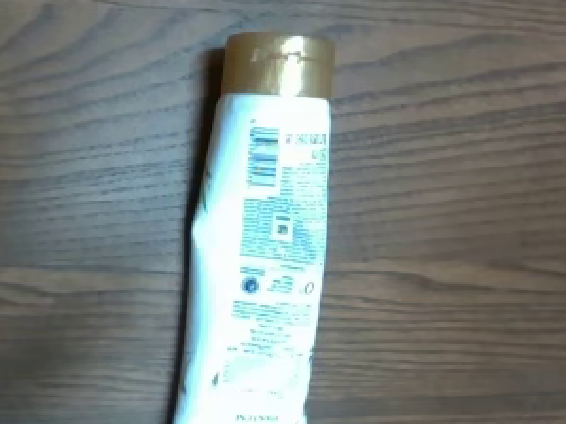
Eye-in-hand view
**How far from the camera would you say point x=273, y=400 is?**
Close to 0.284 meters.

**depth from camera for point x=237, y=167**
0.267 meters or so.

**For this image, determine the depth of point x=167, y=413.**
Depth: 0.292 meters.

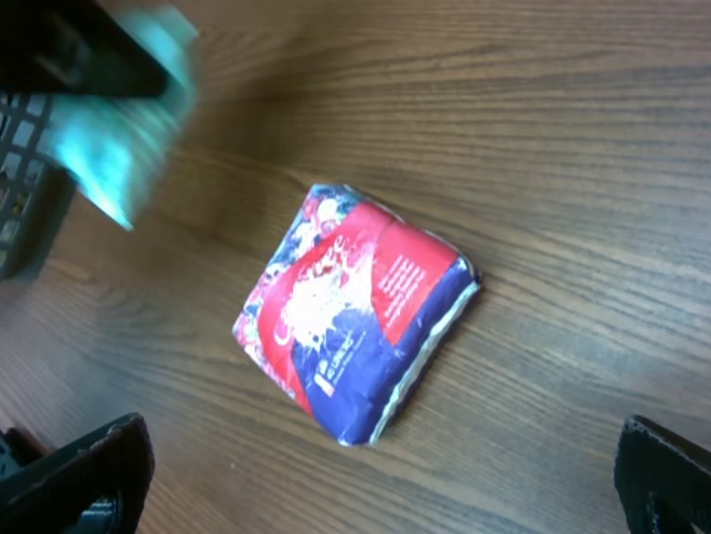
**How far from the camera would you say point x=350, y=389 is?**
Close to 0.284 meters.

**depth from camera for point x=511, y=129**
0.312 meters or so.

**For this image, determine the depth of point x=252, y=316.**
Depth: 0.330 meters.

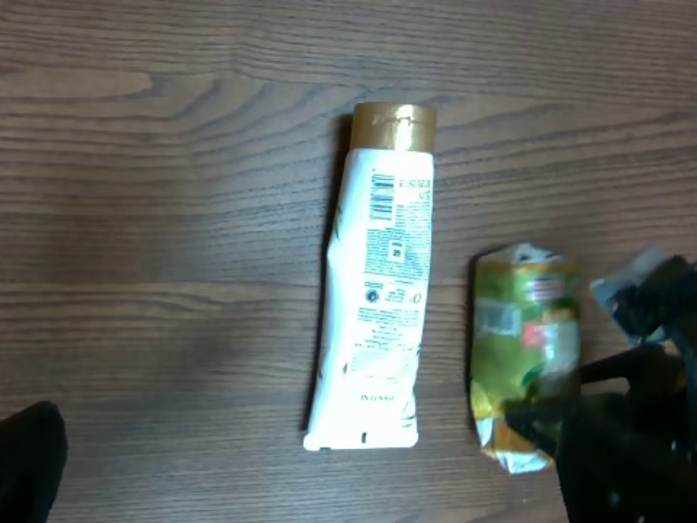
**How far from the camera would you say point x=629, y=204 is?**
Close to 0.350 meters.

**depth from camera for point x=567, y=436**
0.091 meters or so.

**For this image, determine the depth of point x=462, y=48.**
Depth: 0.309 meters.

